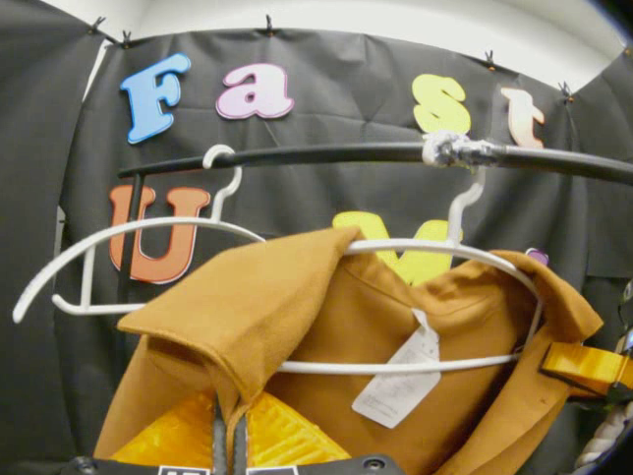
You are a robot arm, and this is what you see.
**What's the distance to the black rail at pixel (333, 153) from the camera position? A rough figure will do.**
244 millimeters.

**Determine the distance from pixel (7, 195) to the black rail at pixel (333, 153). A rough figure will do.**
813 millimeters.

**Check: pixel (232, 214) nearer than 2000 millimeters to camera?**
Yes.

